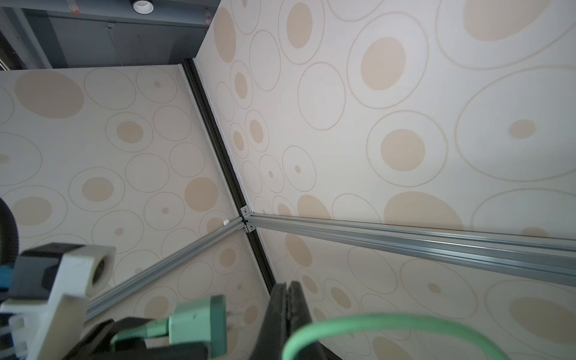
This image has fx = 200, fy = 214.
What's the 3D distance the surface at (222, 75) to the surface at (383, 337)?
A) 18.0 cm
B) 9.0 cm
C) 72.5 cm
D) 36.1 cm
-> C) 72.5 cm
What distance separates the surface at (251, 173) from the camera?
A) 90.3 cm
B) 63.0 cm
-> B) 63.0 cm
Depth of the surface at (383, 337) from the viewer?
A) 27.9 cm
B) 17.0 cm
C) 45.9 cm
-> C) 45.9 cm
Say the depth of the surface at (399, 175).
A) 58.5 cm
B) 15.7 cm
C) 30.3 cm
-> C) 30.3 cm
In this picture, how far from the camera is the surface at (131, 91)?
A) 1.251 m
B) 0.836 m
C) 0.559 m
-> C) 0.559 m
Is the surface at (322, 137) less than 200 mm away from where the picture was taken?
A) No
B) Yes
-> A) No
